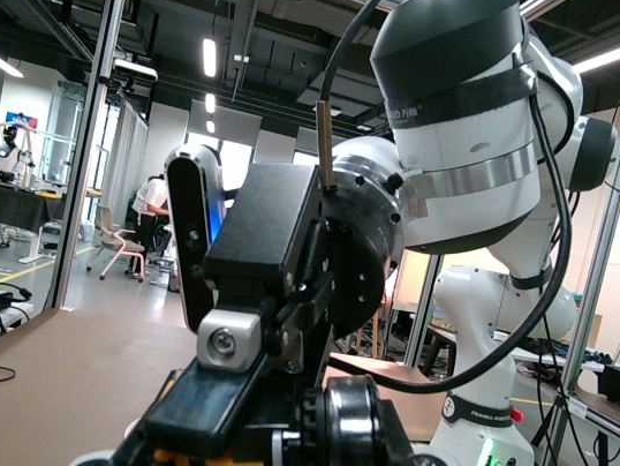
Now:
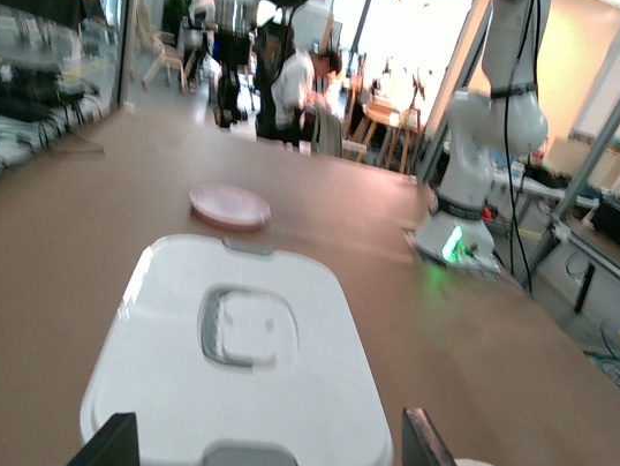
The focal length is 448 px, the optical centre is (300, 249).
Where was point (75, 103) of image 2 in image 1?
out of view
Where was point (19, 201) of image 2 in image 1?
out of view
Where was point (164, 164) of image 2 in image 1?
[98, 384]
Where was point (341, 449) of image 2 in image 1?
out of view
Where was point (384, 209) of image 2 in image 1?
hidden
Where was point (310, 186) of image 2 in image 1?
hidden
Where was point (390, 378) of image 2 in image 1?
out of view
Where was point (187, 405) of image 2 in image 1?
out of view
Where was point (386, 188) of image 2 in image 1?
hidden
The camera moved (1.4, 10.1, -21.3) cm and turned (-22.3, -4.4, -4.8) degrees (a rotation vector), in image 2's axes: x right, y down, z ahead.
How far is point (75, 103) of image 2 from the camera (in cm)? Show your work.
Same point in image 1: out of view, so can't triangulate
Depth ≈ 133.2 cm
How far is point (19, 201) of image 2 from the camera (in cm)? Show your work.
Same point in image 1: out of view, so can't triangulate
Depth ≈ 83.3 cm
